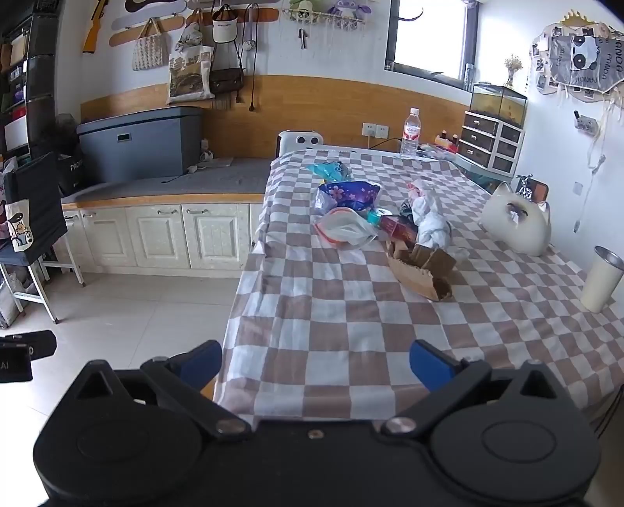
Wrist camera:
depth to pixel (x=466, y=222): 0.59 metres
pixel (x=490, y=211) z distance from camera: 0.55 metres
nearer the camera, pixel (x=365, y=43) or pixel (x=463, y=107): pixel (x=365, y=43)
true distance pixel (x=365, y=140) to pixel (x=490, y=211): 1.33 metres
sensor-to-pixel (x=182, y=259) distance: 1.44 metres
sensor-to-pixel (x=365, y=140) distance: 1.68 metres
